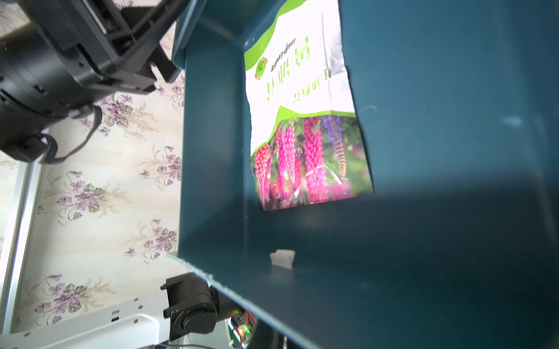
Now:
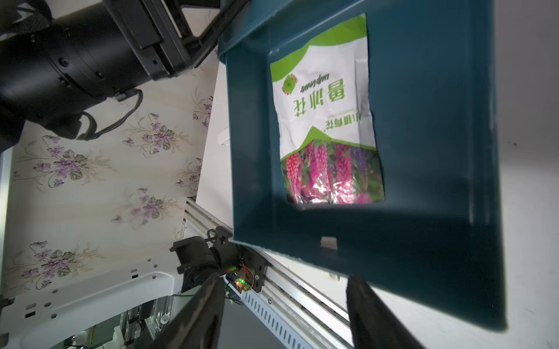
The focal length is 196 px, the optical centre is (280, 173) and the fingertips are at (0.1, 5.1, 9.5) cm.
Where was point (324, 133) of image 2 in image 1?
[291, 109]
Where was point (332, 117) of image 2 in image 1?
[299, 87]
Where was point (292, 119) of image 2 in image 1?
[263, 106]
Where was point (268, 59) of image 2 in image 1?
[243, 51]
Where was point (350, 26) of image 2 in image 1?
out of view
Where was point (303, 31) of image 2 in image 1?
[274, 6]
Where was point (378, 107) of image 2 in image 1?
[356, 59]
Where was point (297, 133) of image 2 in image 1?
[266, 120]
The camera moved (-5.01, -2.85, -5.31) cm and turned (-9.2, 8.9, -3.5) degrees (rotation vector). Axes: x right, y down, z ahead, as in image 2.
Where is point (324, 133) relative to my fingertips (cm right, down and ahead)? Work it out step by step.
In image 1: (291, 109)
Lens distortion: small
Without the rotation = (291, 109) rotated by (9.2, -8.9, 3.5) degrees = (265, 72)
Disparity in y = 72 - 133 = -61 px
Pixels from centre = 72 - 173 = -101 px
Depth = (focal length * move down - pixels from centre * move ahead) / disparity = (196 * (-2.85) - (-101) * (-5.31)) / (-61) = (-558.6 - 536.31) / (-61) = -1094.91 / (-61) = 17.9 cm
Right of the camera ~ 4.1 cm
Down from the camera ~ -3.5 cm
Offset = (right, down, depth) - fingertips = (4.1, -3.5, 17.9) - (0.1, 5.1, 9.5) = (4.0, -8.6, 8.4) cm
Would the fingertips close on that exact spot? no
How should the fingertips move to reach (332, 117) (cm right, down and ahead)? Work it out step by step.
In image 1: (299, 87)
Lens distortion: small
Without the rotation = (299, 87) rotated by (9.2, -8.9, 3.5) degrees = (275, 47)
Disparity in y = 47 - 117 = -70 px
Pixels from centre = 47 - 173 = -126 px
Depth = (focal length * move down - pixels from centre * move ahead) / disparity = (196 * (-2.85) - (-126) * (-5.31)) / (-70) = (-558.6 - 669.06) / (-70) = -1227.66 / (-70) = 17.5 cm
Right of the camera ~ 4.7 cm
Down from the camera ~ -4.7 cm
Offset = (right, down, depth) - fingertips = (4.7, -4.7, 17.5) - (0.1, 5.1, 9.5) = (4.6, -9.8, 8.0) cm
Would the fingertips close on that exact spot? no
